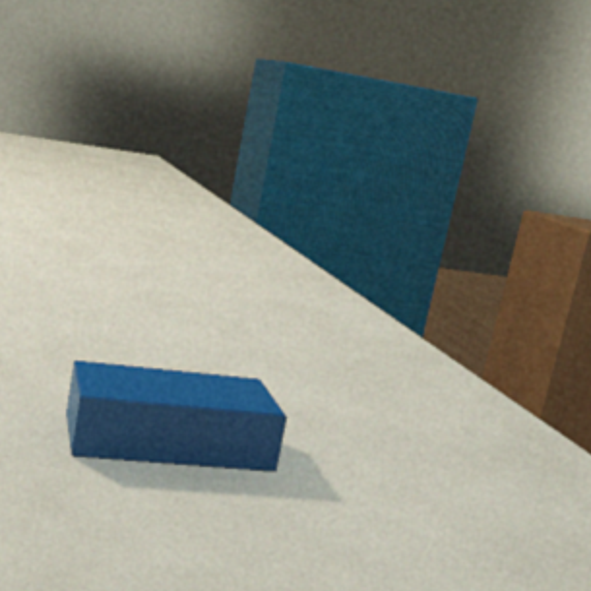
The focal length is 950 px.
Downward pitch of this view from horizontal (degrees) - 12°
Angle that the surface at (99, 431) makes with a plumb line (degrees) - 0°
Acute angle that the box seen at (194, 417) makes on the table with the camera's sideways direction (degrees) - 16°
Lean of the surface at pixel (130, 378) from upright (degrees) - 90°
